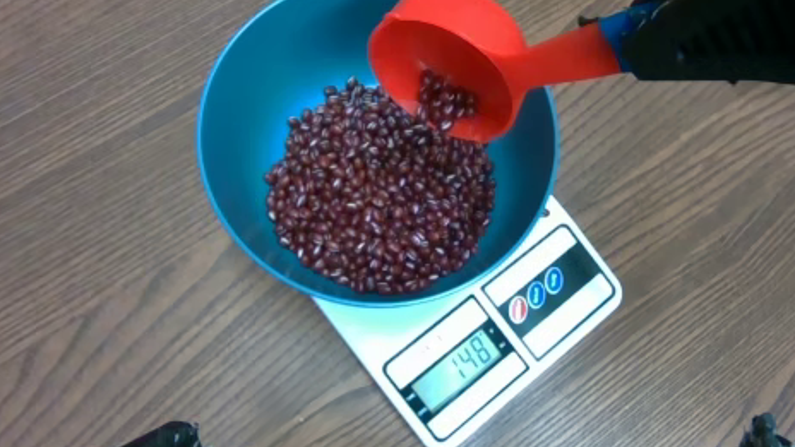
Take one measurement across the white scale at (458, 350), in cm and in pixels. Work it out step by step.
True size ≈ 15.1 cm
Opposite edges: (377, 380), (578, 229)
Size in the image = sqrt((578 - 377)^2 + (380 - 229)^2) = 251 px
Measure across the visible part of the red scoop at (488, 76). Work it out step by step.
True size ≈ 5.5 cm
Opposite edges: (471, 139), (507, 12)
Size in the image = sqrt((507 - 471)^2 + (139 - 12)^2) = 132 px
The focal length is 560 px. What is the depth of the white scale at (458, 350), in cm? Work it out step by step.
Depth = focal length * true size / size in the image = 560 * 15.1 / 251 = 33.7 cm
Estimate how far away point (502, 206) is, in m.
0.313
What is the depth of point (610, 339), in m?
0.354
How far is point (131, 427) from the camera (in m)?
0.310
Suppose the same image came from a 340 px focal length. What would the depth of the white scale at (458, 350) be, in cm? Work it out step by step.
Depth = focal length * true size / size in the image = 340 * 15.1 / 251 = 20.5 cm
